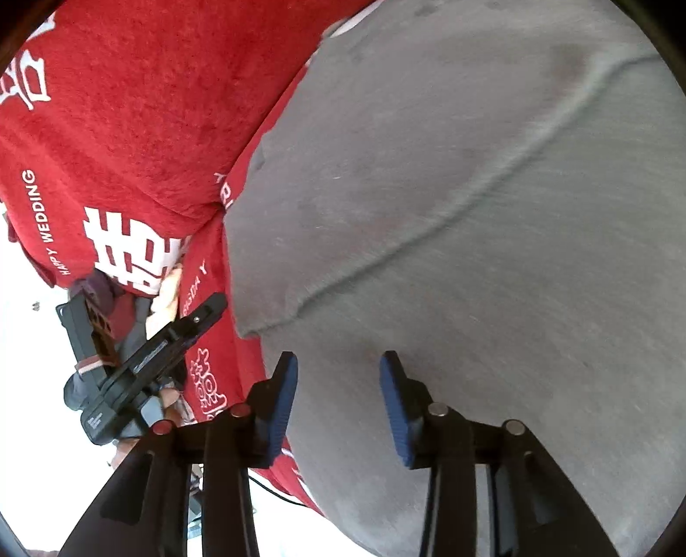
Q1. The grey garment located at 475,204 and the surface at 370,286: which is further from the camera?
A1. the surface at 370,286

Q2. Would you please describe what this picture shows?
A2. A black gripper with two fingers is held over a large piece of grey fabric, with red fabric bearing white printed characters beside it and another black gripper-like device to the left.

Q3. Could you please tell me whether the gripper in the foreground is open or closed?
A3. It is open.

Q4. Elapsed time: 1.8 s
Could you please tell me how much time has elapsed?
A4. 1.8 s

